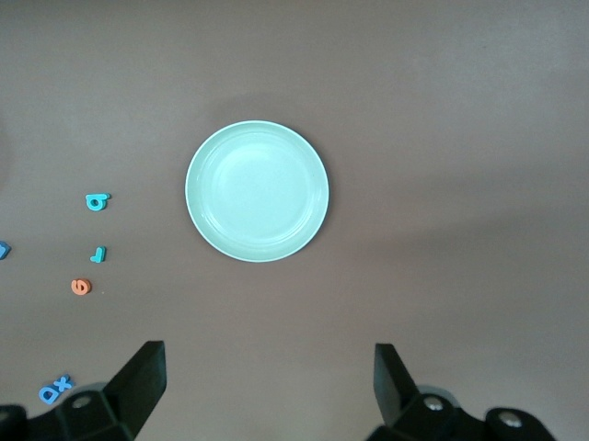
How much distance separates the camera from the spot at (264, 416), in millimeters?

610 mm

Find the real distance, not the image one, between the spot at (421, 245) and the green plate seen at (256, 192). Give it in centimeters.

26 cm

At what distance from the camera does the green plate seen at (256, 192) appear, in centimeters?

51 cm

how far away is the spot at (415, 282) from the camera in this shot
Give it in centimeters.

54 cm

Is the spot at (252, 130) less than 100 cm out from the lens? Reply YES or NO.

YES

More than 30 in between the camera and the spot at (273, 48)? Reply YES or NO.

NO

